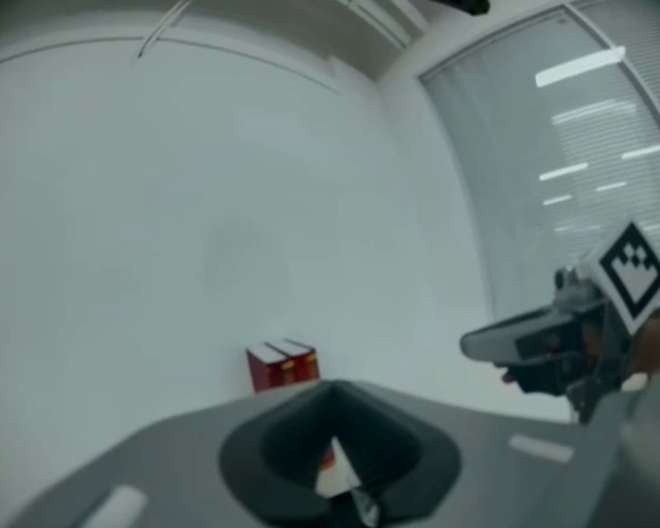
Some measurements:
distance camera to the point at (x=193, y=267) (centimeters):
39.9
the point at (x=272, y=328) z-depth (centimeters):
47.9
the point at (x=268, y=334) z-depth (centimeters):
47.0
